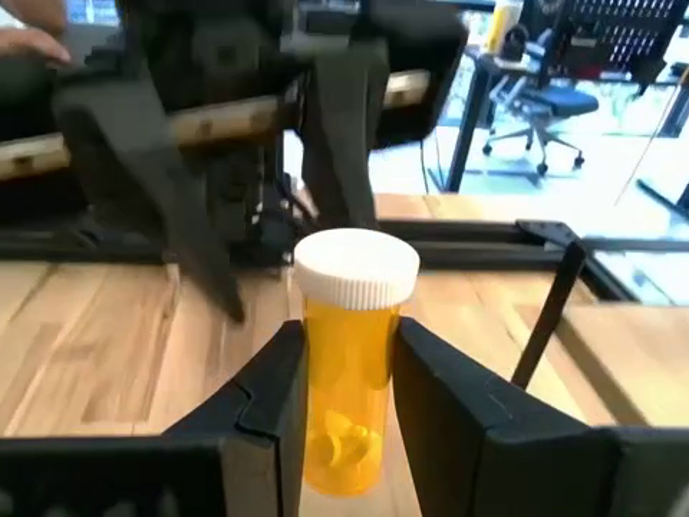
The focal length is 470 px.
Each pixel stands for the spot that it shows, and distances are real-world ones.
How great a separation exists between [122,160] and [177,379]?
0.779ft

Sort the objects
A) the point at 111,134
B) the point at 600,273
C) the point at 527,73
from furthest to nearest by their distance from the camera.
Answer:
1. the point at 527,73
2. the point at 600,273
3. the point at 111,134

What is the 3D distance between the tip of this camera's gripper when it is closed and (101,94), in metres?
0.103

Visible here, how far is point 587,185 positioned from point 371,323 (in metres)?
3.327

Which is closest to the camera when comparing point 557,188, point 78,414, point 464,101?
point 78,414

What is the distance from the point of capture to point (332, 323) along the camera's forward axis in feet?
0.308

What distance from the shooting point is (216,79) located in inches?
6.28

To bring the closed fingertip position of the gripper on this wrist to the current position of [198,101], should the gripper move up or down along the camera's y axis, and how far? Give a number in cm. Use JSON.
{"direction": "up", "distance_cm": 7.3}

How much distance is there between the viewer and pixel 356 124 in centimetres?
15.2

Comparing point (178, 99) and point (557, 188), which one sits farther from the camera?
point (557, 188)

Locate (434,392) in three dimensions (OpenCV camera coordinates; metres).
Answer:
(0.014, 0.022, 0.077)

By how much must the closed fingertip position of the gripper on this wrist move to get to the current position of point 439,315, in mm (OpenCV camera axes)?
(84, 33, 322)

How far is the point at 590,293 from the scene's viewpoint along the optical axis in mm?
492

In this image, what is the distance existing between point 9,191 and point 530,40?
2311 mm

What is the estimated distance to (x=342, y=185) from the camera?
14.3 cm

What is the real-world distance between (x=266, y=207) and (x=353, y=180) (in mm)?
337

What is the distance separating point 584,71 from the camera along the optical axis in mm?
1908

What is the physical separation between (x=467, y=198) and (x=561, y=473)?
0.618 meters

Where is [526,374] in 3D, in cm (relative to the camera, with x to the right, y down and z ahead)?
(8.7, 5.6, 23.2)

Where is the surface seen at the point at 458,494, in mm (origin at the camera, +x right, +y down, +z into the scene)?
(17, 34, 69)

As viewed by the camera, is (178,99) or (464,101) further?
(464,101)

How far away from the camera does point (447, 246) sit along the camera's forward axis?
50.7 centimetres

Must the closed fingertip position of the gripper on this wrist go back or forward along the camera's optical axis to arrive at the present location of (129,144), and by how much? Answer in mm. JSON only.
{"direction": "forward", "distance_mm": 24}

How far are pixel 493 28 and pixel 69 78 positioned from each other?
7.607ft

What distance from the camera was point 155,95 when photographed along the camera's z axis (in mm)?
141

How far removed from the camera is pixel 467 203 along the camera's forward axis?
24.64 inches

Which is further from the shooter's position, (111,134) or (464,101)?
(464,101)
